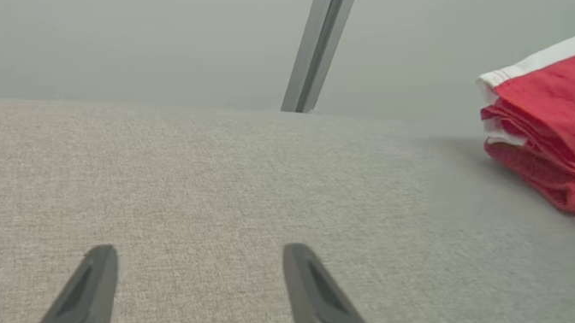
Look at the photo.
| distant one of the point at (215, 61), the point at (509, 187) | point at (215, 61) |
| farther from camera (the point at (103, 208) vs the slanted grey post @ (334, 3)) | slanted grey post @ (334, 3) |
| depth of the point at (381, 307) (centimeters) | 18.4 |
| 3D dist the point at (215, 61) to the slanted grey post @ (334, 3) (centimeters) | 19.4 |
